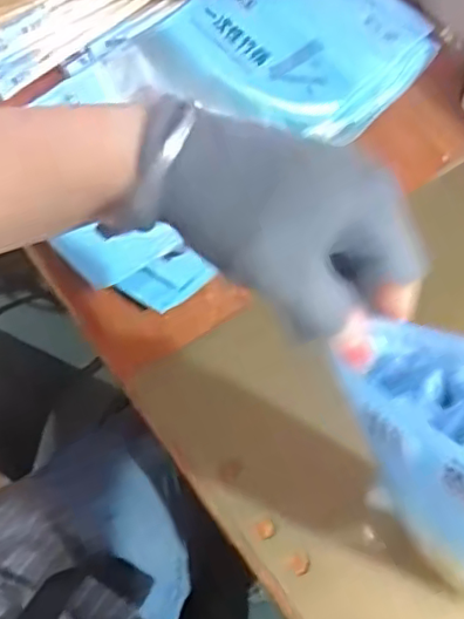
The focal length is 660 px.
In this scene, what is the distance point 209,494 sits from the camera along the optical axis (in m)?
0.488

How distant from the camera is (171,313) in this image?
55.9 cm

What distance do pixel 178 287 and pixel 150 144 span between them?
1.003ft

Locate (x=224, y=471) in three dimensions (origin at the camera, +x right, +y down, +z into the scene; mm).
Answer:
(-6, 121, 489)

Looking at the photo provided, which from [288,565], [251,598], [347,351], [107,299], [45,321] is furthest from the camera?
[45,321]

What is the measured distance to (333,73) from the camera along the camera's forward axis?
0.646 meters

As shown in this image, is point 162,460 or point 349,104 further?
point 349,104

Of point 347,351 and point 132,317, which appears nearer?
point 347,351

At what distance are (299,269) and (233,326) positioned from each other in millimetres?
329

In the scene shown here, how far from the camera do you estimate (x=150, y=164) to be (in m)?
0.240

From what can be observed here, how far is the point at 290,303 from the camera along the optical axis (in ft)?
0.873

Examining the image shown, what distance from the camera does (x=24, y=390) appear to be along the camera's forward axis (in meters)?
1.045

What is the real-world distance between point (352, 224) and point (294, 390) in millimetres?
410

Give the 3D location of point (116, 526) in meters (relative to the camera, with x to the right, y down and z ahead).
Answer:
(-0.094, 0.176, 0.528)

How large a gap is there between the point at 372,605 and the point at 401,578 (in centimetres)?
2.8

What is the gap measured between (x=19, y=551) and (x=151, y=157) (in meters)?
0.355

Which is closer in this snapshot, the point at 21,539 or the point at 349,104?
the point at 21,539

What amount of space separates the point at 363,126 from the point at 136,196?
449 mm

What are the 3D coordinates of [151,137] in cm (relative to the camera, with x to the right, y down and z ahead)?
(-3.0, -6.2, 24.1)

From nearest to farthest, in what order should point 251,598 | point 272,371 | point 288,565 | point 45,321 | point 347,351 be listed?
point 347,351, point 288,565, point 272,371, point 251,598, point 45,321

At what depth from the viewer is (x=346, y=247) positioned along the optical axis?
0.268 meters

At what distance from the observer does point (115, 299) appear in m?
0.550

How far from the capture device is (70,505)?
20.43 inches
